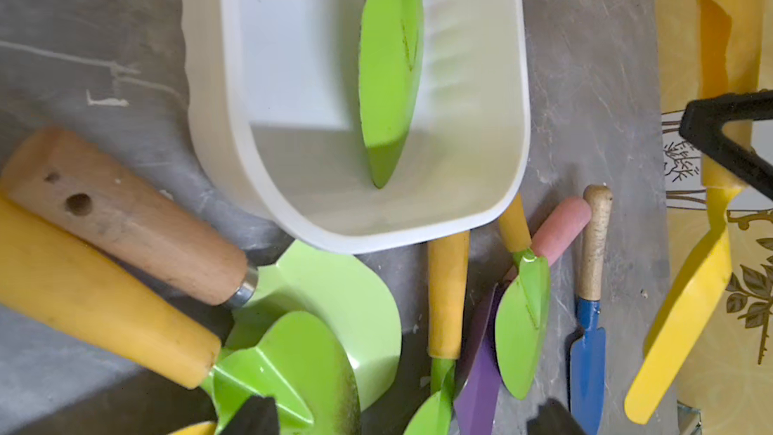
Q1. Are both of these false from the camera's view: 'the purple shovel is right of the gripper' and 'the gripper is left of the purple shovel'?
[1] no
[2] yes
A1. 1

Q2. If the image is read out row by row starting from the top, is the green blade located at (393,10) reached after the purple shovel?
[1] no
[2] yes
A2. 1

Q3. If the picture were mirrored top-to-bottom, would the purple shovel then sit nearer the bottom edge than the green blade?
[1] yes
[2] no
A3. 2

